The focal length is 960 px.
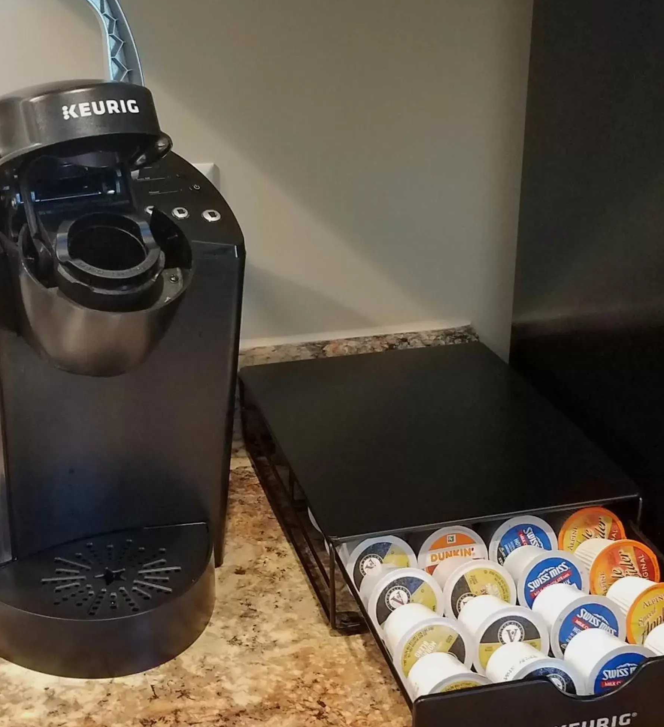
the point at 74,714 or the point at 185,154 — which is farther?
the point at 185,154

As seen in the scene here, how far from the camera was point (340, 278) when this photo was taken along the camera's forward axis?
1.00m

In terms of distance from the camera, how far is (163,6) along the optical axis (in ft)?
2.81

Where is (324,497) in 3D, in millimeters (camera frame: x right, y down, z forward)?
(-6, 104, 739)

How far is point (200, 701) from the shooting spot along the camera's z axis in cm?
64

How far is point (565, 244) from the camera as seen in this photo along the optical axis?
88 centimetres

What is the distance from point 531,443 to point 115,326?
416 millimetres

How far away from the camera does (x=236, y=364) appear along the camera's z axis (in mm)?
688

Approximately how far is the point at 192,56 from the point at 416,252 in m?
0.31

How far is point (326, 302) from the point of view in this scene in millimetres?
1010

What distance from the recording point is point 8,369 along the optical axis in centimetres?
62

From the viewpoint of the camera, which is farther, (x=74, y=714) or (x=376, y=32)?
(x=376, y=32)

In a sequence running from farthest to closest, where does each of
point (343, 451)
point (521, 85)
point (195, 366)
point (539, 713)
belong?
point (521, 85) > point (343, 451) > point (195, 366) > point (539, 713)

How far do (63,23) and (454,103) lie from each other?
0.38 metres

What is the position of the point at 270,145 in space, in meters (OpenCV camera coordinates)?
(-0.06, -0.21, 0.93)

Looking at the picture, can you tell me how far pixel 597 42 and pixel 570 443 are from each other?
0.33 m

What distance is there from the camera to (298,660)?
2.23 ft

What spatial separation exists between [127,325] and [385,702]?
305 mm

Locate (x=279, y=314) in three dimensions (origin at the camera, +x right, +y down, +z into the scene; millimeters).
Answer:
(-55, -52, 1000)

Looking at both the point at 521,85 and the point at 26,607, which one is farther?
the point at 521,85

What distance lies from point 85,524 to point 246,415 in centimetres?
28

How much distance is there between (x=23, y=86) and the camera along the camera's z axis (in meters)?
0.83

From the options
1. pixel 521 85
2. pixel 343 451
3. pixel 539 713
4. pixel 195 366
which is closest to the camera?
pixel 539 713
